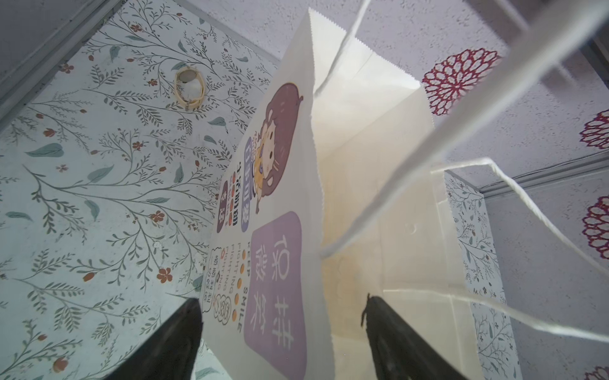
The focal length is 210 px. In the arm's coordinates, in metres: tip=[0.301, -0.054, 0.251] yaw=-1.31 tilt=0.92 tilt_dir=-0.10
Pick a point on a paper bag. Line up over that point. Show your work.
Paper bag: pixel (284, 304)
Where the gripper would land: (270, 306)
Error right in the picture: about 0.003 m
Error up in the picture: about 0.002 m
Picture right, in the arm's axes = (cos(yaw), sin(yaw)) = (cos(-1.31), sin(-1.31)) = (0.258, -0.966)
Picture up, in the arm's axes = (-sin(yaw), cos(yaw)) = (0.966, 0.258)
Move = error right * picture right + error up * picture up = 0.003 * (0.258, -0.966) + 0.002 * (0.966, 0.258) = (0.003, -0.002) m
Goal = tip + move = (0.301, -0.054) + (0.003, -0.002) = (0.304, -0.056) m
Distance to move = sqrt(0.003^2 + (-0.002)^2) = 0.004 m
Lined up before the move (within 0.02 m)? 0.004 < 0.02, so yes
